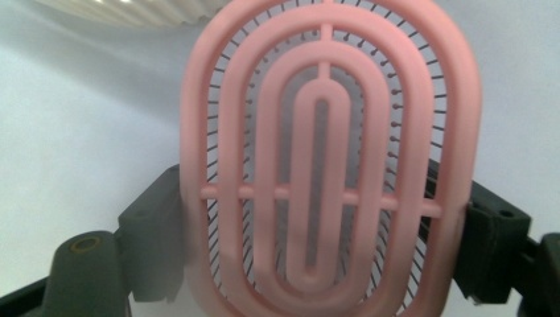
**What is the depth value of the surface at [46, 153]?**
0.124 m

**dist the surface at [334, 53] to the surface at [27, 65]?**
0.132 m

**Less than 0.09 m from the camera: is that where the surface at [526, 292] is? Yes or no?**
Yes

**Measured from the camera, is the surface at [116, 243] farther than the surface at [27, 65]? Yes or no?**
No

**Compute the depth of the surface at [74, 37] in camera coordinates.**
0.118 m

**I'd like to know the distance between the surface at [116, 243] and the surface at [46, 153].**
0.093 m

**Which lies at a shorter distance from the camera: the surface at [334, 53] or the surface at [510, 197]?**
The surface at [334, 53]

